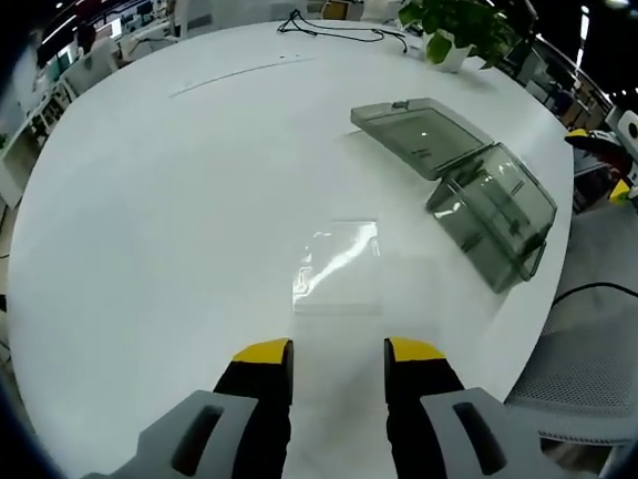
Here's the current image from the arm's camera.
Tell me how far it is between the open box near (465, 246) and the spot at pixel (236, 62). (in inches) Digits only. 19.5
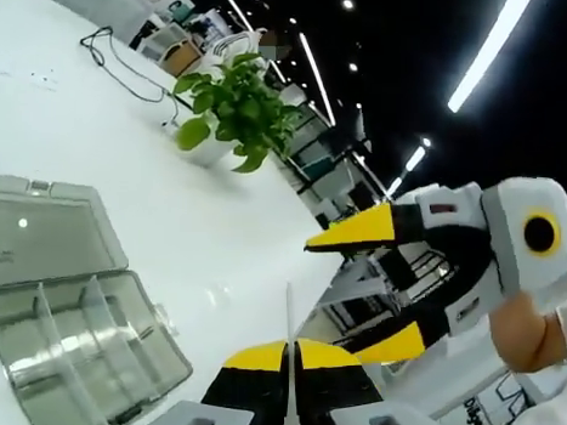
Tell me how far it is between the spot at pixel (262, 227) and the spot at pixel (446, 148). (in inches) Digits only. 155.5
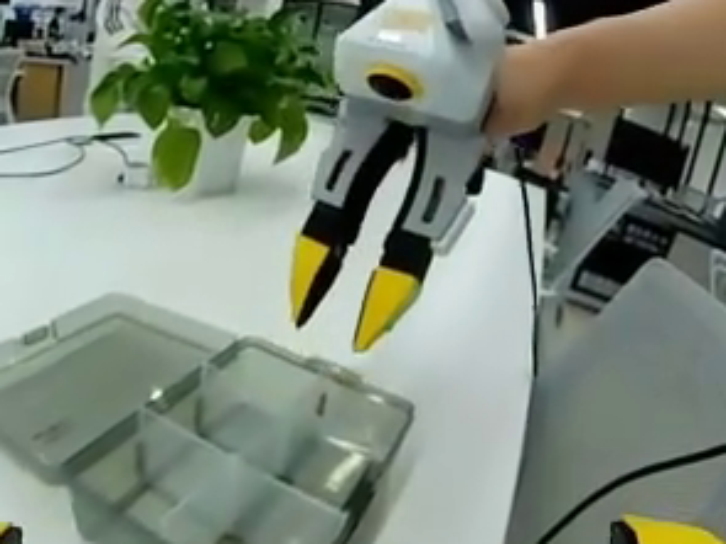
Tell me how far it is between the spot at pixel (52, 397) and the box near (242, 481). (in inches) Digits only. 5.0
